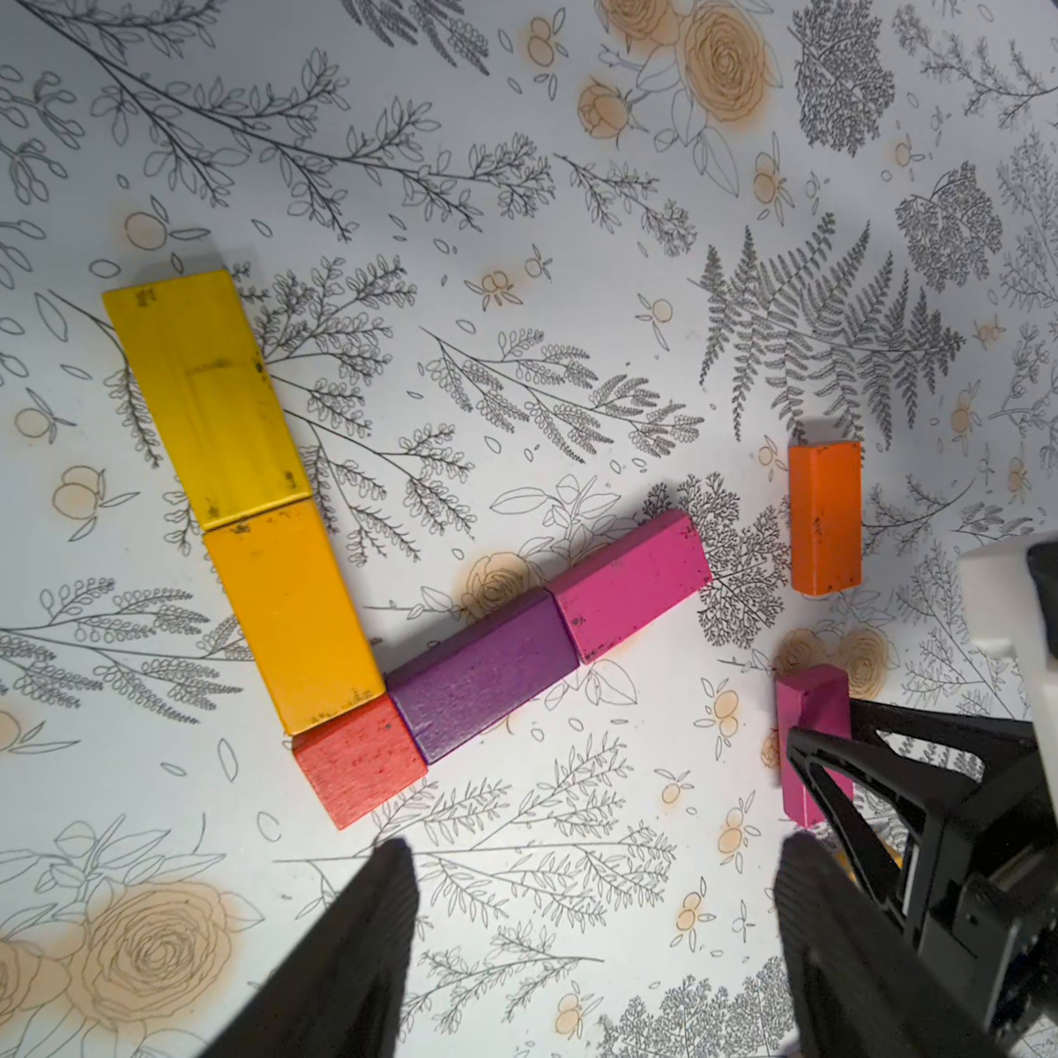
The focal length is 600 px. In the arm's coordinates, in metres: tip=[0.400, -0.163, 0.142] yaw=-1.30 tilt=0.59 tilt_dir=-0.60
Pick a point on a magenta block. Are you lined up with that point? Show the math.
Magenta block: pixel (628, 584)
Going straight down, the gripper lands at: (437, 664)
Gap right in the picture ≈ 0.068 m
Gap up in the picture ≈ 0.018 m
Picture right, in the arm's axes = (cos(yaw), sin(yaw)) = (cos(-1.30), sin(-1.30)) = (0.267, -0.964)
Picture up, in the arm's axes = (-sin(yaw), cos(yaw)) = (0.964, 0.267)
Move = gap right × picture right + gap up × picture up = 0.068 × (0.267, -0.964) + 0.018 × (0.964, 0.267) = (0.036, -0.061) m
Target = tip + move = (0.400, -0.163) + (0.036, -0.061) = (0.436, -0.224) m
Distance to move = √(0.036² + (-0.061)²) = 0.071 m
Lined up (within 0.02 m)? 0.071 ≥ 0.02, so no
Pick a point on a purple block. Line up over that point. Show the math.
Purple block: pixel (480, 674)
Going straight down, the gripper lands at: (437, 664)
Gap right in the picture ≈ 0.013 m
Gap up in the picture ≈ -0.005 m
Picture right, in the arm's axes = (cos(yaw), sin(yaw)) = (cos(-1.30), sin(-1.30)) = (0.267, -0.964)
Picture up, in the arm's axes = (-sin(yaw), cos(yaw)) = (0.964, 0.267)
Move = gap right × picture right + gap up × picture up = 0.013 × (0.267, -0.964) + (-0.005) × (0.964, 0.267) = (-0.001, -0.014) m
Target = tip + move = (0.400, -0.163) + (-0.001, -0.014) = (0.399, -0.177) m
Distance to move = √((-0.001)² + (-0.014)²) = 0.014 m
Already lined up (within 0.02 m)? 0.014 < 0.02, so yes
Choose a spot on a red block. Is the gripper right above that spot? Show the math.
Red block: pixel (359, 759)
Going straight down, the gripper lands at: (437, 664)
Gap right in the picture ≈ -0.024 m
Gap up in the picture ≈ -0.024 m
Picture right, in the arm's axes = (cos(yaw), sin(yaw)) = (cos(-1.30), sin(-1.30)) = (0.267, -0.964)
Picture up, in the arm's axes = (-sin(yaw), cos(yaw)) = (0.964, 0.267)
Move = gap right × picture right + gap up × picture up = -0.024 × (0.267, -0.964) + (-0.024) × (0.964, 0.267) = (-0.030, 0.017) m
Target = tip + move = (0.400, -0.163) + (-0.030, 0.017) = (0.370, -0.146) m
Distance to move = √((-0.030)² + 0.017²) = 0.034 m
Lined up (within 0.02 m)? 0.034 ≥ 0.02, so no
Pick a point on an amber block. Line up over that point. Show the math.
Amber block: pixel (292, 616)
Going straight down, the gripper lands at: (437, 664)
Gap right in the picture ≈ -0.040 m
Gap up in the picture ≈ 0.019 m
Picture right, in the arm's axes = (cos(yaw), sin(yaw)) = (cos(-1.30), sin(-1.30)) = (0.267, -0.964)
Picture up, in the arm's axes = (-sin(yaw), cos(yaw)) = (0.964, 0.267)
Move = gap right × picture right + gap up × picture up = -0.040 × (0.267, -0.964) + 0.019 × (0.964, 0.267) = (0.008, 0.044) m
Target = tip + move = (0.400, -0.163) + (0.008, 0.044) = (0.408, -0.119) m
Distance to move = √(0.008² + 0.044²) = 0.045 m
Already lined up (within 0.02 m)? 0.045 ≥ 0.02, so no
